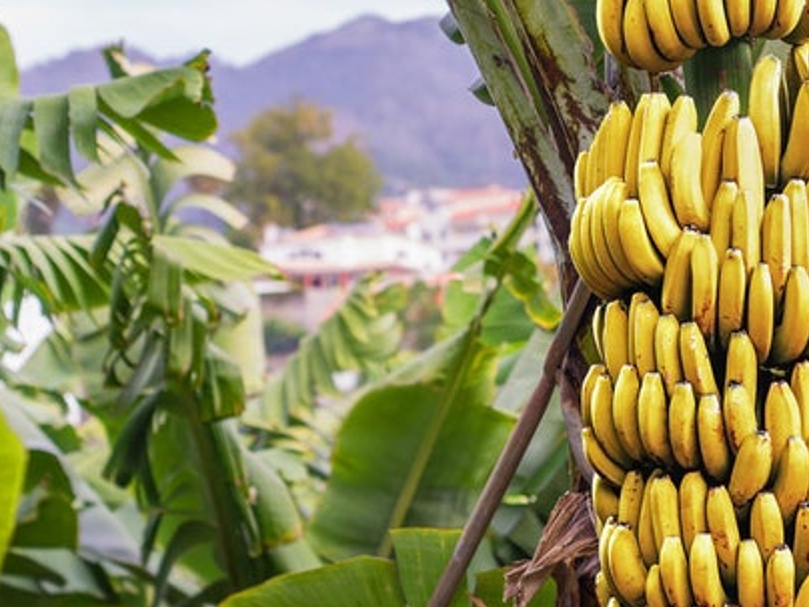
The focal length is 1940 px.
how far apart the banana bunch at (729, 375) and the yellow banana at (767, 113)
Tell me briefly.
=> Looks like 1.0 ft.
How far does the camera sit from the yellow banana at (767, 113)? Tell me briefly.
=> That's 7.2 ft.
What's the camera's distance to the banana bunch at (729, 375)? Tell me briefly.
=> 7.0 ft from the camera.
